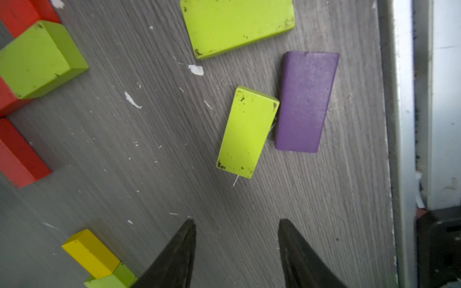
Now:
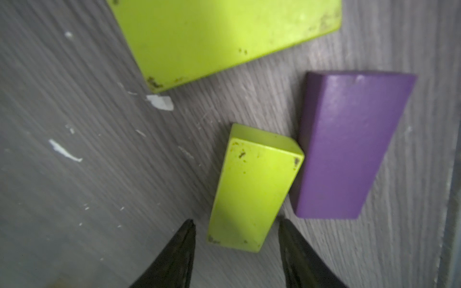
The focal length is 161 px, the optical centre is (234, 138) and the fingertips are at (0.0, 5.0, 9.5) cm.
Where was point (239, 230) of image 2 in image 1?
[238, 158]
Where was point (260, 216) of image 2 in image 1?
[252, 146]
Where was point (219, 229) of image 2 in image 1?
[225, 156]
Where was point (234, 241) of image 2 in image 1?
[234, 167]
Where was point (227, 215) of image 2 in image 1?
[231, 145]
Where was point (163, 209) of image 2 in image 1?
[188, 149]
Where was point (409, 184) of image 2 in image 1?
[358, 138]
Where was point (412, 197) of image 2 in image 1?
[362, 149]
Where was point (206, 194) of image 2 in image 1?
[218, 138]
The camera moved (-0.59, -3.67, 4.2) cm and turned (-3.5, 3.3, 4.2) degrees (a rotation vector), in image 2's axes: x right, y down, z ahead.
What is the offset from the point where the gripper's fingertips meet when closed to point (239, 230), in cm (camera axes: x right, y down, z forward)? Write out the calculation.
In image 1: (238, 158)
Lens distortion: small
Corrected for the turn = (238, 158) rotated by (3.5, -3.3, -4.2) degrees = (230, 148)
Shift in y = 148 - 230 = -82 px
Pixels from centre = 148 - 138 = 10 px
Depth = (focal length * move down - pixels from centre * move ahead) / shift = (161 * (-3.67) - 10 * 4.2) / (-82) = (-590.87 - 42) / (-82) = -632.87 / (-82) = 7.7 cm
Right of the camera ~ 0.2 cm
Down from the camera ~ 4.1 cm
From the fingertips = (right, down, depth) - fingertips = (0.2, 4.1, 7.7) - (0.0, 5.0, 9.5) = (0.2, -0.9, -1.8) cm
Between the fingers? maybe
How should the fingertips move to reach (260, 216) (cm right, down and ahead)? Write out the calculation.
In image 1: (252, 146)
Lens distortion: small
Corrected for the turn = (252, 146) rotated by (3.5, -3.3, -4.2) degrees = (243, 135)
Shift in y = 135 - 216 = -81 px
Pixels from centre = 135 - 138 = -3 px
Depth = (focal length * move down - pixels from centre * move ahead) / shift = (161 * (-3.67) - (-3) * 4.2) / (-81) = (-590.87 - (-12.6)) / (-81) = -578.27 / (-81) = 7.1 cm
Right of the camera ~ 1.1 cm
Down from the camera ~ 3.2 cm
From the fingertips = (right, down, depth) - fingertips = (1.1, 3.2, 7.1) - (0.0, 5.0, 9.5) = (1.1, -1.8, -2.4) cm
Between the fingers? no
